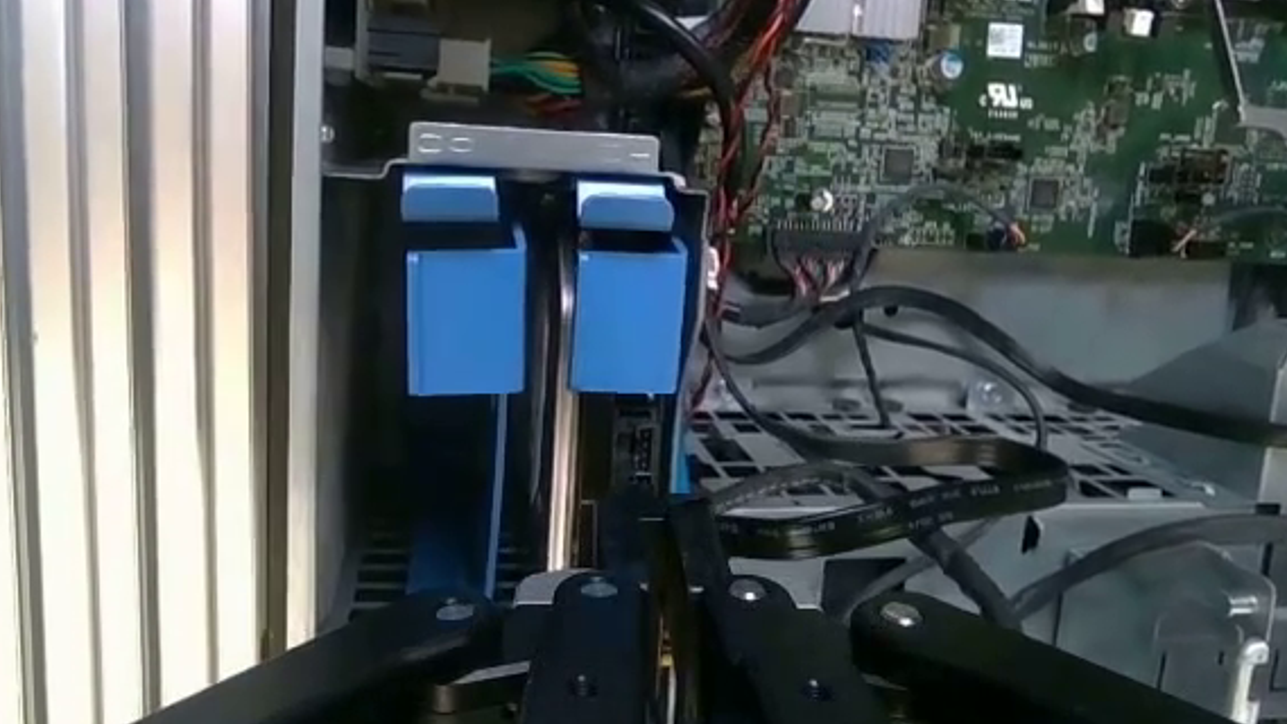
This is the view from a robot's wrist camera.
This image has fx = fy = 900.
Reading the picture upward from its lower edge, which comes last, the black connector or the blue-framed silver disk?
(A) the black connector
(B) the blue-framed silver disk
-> B
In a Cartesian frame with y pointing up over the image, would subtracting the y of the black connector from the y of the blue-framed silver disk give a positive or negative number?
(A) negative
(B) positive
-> B
